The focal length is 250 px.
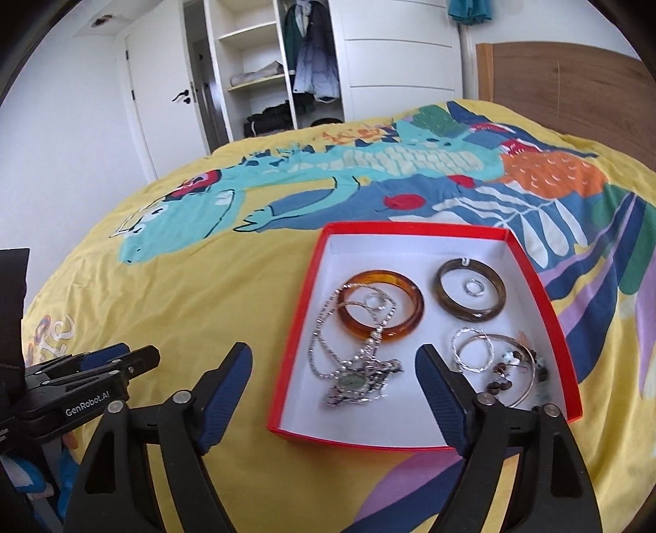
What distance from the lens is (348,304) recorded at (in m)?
0.216

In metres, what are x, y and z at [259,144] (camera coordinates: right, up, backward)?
(-0.299, 0.545, -0.889)

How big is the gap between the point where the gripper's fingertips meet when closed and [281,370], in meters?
0.044

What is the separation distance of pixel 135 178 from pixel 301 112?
5.284 ft

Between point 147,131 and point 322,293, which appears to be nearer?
point 322,293

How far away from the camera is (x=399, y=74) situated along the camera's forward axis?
101.1cm

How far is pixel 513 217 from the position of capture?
28.4 cm

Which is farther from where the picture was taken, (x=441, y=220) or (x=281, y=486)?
(x=441, y=220)

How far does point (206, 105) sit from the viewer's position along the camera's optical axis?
133.3 centimetres

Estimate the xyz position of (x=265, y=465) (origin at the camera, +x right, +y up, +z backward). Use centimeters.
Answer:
(-4.5, -12.3, -13.1)

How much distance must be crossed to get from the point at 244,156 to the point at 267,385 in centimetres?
74.8

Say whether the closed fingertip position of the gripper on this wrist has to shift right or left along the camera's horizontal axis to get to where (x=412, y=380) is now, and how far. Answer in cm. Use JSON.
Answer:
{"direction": "right", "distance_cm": 5.5}

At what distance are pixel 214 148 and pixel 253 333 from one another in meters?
1.818

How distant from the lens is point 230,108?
3.688 ft

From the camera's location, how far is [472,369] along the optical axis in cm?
15.9

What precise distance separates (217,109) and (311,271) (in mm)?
1837

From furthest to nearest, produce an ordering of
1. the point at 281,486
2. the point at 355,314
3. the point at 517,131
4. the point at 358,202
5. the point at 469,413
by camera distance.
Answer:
the point at 517,131
the point at 358,202
the point at 355,314
the point at 281,486
the point at 469,413

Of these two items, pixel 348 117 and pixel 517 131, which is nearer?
pixel 517 131

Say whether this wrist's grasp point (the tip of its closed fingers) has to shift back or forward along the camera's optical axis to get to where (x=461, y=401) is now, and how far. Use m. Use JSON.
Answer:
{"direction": "back", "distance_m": 0.060}

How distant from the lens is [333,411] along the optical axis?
0.157m

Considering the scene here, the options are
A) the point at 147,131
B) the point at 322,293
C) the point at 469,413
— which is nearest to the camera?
the point at 469,413

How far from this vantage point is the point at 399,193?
0.373 metres

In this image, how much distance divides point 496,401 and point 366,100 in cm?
146.8

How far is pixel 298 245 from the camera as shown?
0.964 feet

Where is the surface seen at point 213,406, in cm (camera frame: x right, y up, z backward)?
(-4.0, -4.2, -6.9)

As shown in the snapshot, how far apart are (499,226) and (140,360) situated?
16.02 inches

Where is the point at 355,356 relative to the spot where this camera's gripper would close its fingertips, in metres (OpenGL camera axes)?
(0.015, -0.021, -0.057)
